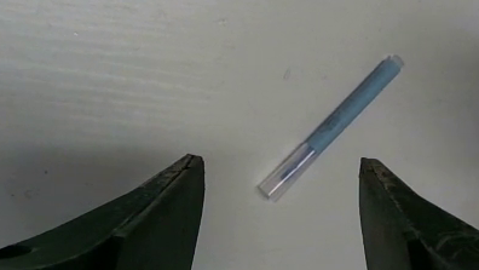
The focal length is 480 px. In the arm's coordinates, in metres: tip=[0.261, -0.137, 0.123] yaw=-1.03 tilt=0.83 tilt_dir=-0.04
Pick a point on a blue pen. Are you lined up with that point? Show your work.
Blue pen: pixel (307, 151)
Spot straight below the gripper: (175, 104)
Gap right in the picture ≈ 0.076 m
Gap up in the picture ≈ -0.036 m
Picture right, in the arm's axes = (cos(yaw), sin(yaw)) = (cos(-1.03), sin(-1.03)) = (0.515, -0.857)
Picture up, in the arm's axes = (-sin(yaw), cos(yaw)) = (0.857, 0.515)
Move = gap right * picture right + gap up * picture up = 0.076 * (0.515, -0.857) + (-0.036) * (0.857, 0.515) = (0.008, -0.084) m
Goal = tip + move = (0.261, -0.137) + (0.008, -0.084) = (0.269, -0.221) m
Length of the move = sqrt(0.008^2 + (-0.084)^2) = 0.084 m
Lined up (within 0.02 m)? 0.084 >= 0.02, so no
